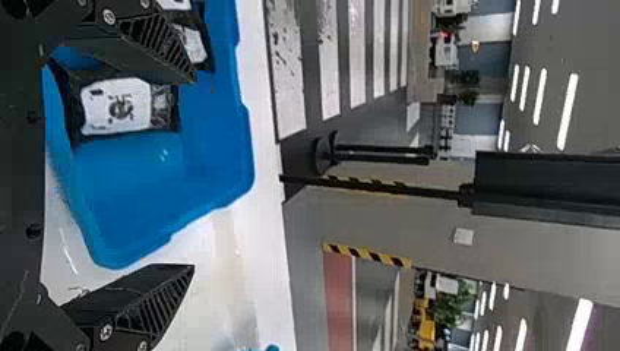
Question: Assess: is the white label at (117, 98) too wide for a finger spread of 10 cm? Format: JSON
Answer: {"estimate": false}

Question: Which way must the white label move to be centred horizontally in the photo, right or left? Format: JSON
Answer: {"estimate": "right"}

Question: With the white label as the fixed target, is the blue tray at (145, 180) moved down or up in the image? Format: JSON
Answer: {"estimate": "up"}

